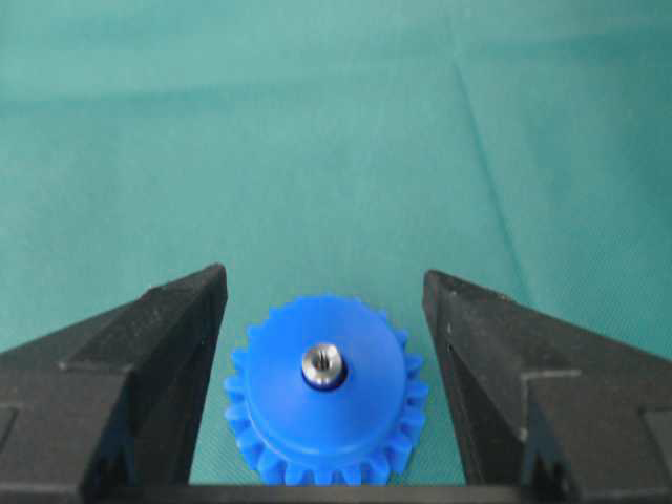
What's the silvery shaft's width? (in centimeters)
I'd put it at 1.3 cm.

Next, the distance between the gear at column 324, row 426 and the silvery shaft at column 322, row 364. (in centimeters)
Straight line: 1.8 cm.

